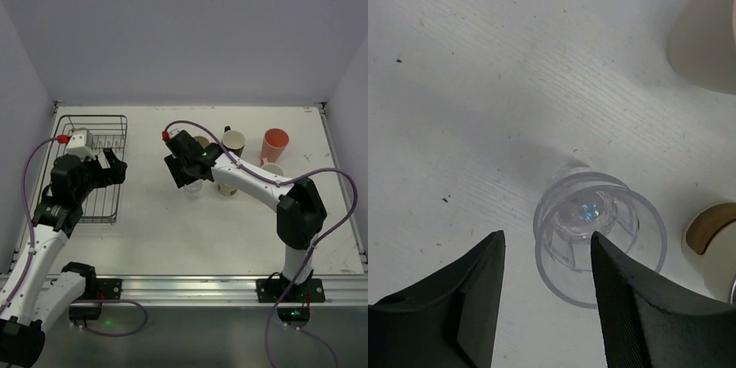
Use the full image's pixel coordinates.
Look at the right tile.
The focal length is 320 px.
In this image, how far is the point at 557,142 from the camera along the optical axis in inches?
9.62

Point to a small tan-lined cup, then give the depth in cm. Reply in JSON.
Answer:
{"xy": [727, 234], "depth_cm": 21.4}

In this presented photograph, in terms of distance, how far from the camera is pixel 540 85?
233 mm

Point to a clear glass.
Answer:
[586,214]

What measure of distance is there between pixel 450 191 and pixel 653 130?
16.2 centimetres

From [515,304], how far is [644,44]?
0.756 feet

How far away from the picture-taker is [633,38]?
228 millimetres

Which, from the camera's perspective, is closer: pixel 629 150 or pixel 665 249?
pixel 629 150

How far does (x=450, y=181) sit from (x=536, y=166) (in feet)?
0.220

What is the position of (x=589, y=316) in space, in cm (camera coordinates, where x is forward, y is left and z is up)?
(28.5, -3.3, -11.8)

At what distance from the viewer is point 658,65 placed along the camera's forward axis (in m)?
0.233

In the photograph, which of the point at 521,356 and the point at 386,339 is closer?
the point at 386,339

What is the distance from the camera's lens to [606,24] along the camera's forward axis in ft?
0.738

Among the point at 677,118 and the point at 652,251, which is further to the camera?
the point at 652,251

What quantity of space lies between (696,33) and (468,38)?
0.480 ft

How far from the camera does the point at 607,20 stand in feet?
0.736

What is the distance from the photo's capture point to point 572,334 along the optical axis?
289 mm

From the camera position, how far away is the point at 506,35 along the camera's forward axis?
0.224 m

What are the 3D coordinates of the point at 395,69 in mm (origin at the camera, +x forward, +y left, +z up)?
(227, 111, 81)
